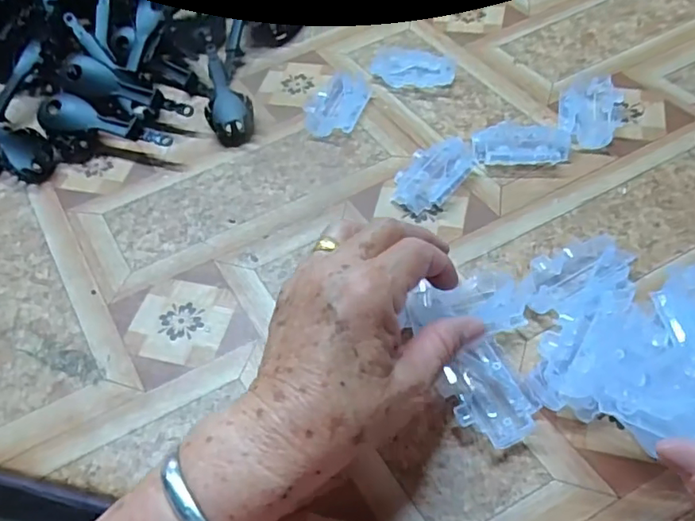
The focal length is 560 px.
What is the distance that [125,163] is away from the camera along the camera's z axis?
44.4 centimetres

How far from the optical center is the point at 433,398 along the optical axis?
0.312 m

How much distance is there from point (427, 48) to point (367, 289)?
12.95 inches

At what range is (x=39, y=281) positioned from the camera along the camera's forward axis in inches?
15.17

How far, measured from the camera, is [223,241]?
1.287ft

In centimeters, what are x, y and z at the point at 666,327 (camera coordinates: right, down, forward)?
(17.3, 3.6, 30.2)

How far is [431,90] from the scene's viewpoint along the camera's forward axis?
46.2cm

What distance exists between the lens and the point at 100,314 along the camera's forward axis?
367 mm

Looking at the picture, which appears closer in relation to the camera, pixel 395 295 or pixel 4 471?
pixel 395 295

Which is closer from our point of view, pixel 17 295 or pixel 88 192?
pixel 17 295

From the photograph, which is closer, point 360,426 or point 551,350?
point 360,426

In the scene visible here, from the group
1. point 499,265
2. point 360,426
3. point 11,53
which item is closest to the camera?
point 360,426

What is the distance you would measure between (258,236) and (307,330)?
6.22 inches

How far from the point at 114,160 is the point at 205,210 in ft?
0.324

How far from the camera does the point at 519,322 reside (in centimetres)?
32.4

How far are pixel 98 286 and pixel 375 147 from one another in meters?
0.222

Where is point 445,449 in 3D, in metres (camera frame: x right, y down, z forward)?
(0.052, 0.101, 0.300)

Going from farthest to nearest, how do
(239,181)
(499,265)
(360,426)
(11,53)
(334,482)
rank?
(11,53)
(239,181)
(499,265)
(334,482)
(360,426)

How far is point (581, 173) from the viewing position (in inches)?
15.69

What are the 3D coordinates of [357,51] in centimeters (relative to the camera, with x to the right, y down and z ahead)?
(0.9, -18.9, 50.4)

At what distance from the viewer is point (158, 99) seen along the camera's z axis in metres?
0.445

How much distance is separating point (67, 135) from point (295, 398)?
1.071ft

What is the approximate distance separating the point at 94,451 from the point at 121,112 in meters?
0.277
